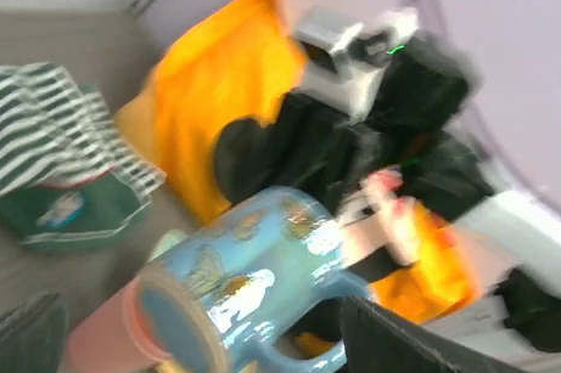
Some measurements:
For the green striped cloth seen at (15, 139) to get to the pink cup, it must be dragged across the image to the right.
Along the image's vertical axis, the pink cup is displaced from the green striped cloth seen at (15, 139) in this direction: down.
